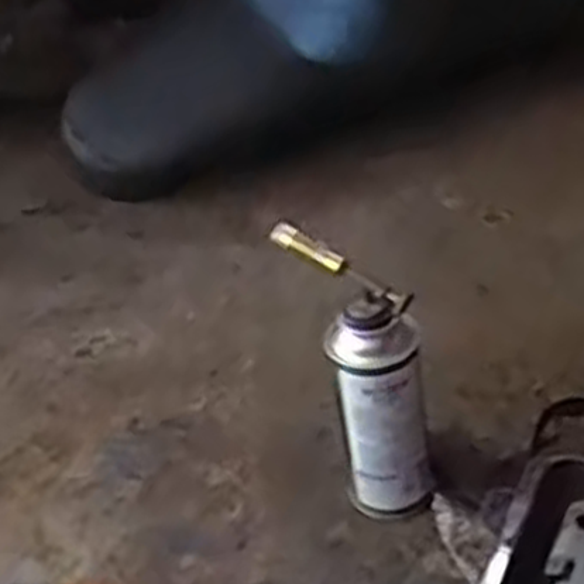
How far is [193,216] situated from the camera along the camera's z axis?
1.284 meters

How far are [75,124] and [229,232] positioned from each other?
231 mm

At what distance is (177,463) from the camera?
970mm

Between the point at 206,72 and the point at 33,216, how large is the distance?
269mm

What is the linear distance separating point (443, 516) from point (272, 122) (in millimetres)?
615

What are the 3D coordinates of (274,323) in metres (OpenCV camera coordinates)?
(-0.018, 0.033, 1.147)

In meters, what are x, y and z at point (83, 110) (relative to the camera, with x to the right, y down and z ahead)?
(-0.254, -0.221, 1.329)

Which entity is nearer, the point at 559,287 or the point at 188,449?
the point at 188,449

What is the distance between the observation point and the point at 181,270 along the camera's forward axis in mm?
1198

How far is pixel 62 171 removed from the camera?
1338mm

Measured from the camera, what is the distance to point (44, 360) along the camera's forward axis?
1099 millimetres

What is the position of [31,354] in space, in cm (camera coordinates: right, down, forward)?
(-26.1, 6.3, 110.3)

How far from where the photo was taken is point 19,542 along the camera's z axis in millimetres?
900

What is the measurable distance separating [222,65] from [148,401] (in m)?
0.468

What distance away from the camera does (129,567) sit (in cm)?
86.6

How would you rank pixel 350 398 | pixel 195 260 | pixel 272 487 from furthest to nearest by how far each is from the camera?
pixel 195 260 > pixel 272 487 > pixel 350 398

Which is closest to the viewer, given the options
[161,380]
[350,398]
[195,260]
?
[350,398]

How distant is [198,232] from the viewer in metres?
1.284

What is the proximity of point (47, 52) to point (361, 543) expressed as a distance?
0.807 meters

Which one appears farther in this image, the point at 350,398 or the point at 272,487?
the point at 272,487

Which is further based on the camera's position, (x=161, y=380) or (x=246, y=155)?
(x=246, y=155)

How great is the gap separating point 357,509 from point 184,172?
1.793ft

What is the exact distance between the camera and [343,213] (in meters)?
1.270
